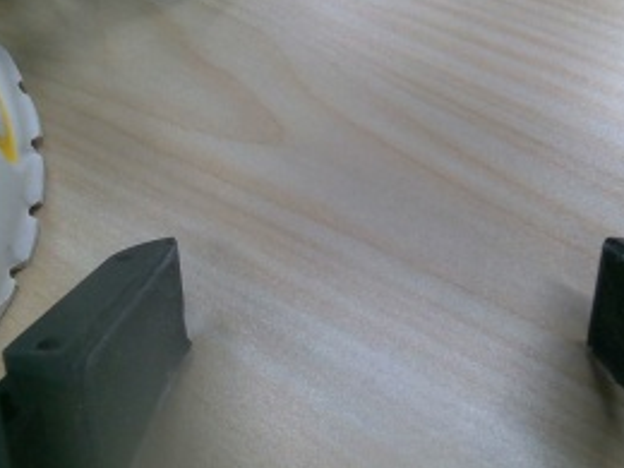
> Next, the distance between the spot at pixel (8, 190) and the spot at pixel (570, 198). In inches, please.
4.8
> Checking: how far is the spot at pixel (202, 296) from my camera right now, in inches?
4.3
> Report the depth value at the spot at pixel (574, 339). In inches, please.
3.9
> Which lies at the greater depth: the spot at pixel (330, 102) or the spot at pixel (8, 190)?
spot at pixel (330, 102)
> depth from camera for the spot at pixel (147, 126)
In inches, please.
5.2
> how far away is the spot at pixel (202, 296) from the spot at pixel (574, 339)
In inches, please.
3.0
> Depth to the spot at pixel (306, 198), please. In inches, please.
4.7
